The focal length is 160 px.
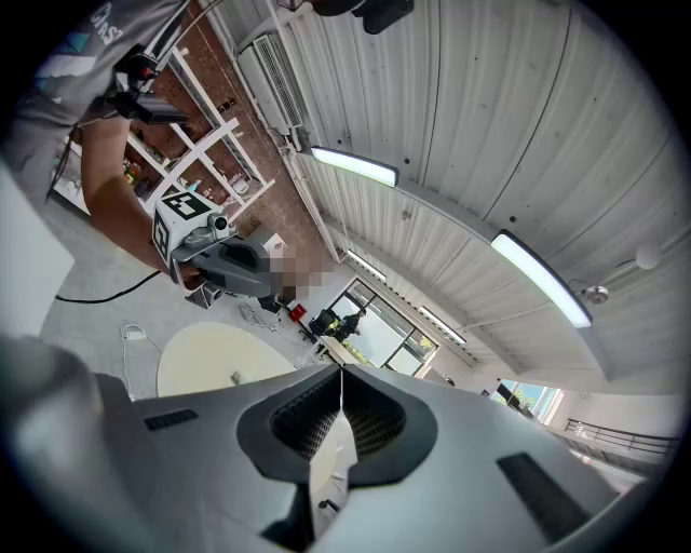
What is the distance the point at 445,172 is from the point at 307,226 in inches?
124.19

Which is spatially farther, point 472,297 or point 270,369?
point 472,297

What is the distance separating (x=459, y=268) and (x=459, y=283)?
1.349ft

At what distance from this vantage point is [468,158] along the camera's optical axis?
1.010 meters

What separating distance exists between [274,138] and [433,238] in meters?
2.925

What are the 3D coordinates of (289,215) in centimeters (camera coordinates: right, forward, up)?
(-113.3, 330.5, 142.8)

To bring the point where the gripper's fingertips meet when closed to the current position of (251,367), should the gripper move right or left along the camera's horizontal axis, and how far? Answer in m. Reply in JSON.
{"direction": "left", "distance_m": 0.502}

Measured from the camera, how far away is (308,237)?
13.196 ft

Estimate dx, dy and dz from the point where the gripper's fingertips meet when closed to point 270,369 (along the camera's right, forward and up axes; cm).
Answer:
(-44.2, 79.7, -50.0)

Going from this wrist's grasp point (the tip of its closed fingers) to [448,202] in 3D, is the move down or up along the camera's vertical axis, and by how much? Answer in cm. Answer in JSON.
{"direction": "up", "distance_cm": 89.4}

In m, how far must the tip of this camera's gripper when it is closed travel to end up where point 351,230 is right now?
4.187

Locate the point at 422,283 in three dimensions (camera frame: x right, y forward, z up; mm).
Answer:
(1678, 3216, -43)

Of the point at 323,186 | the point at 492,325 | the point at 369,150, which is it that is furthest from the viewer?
the point at 323,186

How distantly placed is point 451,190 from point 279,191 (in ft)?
9.455

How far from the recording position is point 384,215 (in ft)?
8.597

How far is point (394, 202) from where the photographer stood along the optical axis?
86.61 inches

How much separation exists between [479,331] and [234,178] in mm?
5183

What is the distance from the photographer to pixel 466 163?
105.5cm

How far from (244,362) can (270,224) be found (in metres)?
2.970

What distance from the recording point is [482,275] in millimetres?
1918

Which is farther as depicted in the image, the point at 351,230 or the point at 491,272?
the point at 351,230

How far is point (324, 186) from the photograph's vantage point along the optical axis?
3176mm

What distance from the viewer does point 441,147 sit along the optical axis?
1.111 metres

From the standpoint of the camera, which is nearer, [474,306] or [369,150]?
[369,150]

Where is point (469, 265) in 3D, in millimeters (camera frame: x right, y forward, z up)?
(1812, 1993, 234)

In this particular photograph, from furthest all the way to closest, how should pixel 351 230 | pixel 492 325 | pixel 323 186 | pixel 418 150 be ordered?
pixel 351 230 > pixel 323 186 > pixel 492 325 > pixel 418 150

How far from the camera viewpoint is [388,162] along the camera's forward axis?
5.517 feet
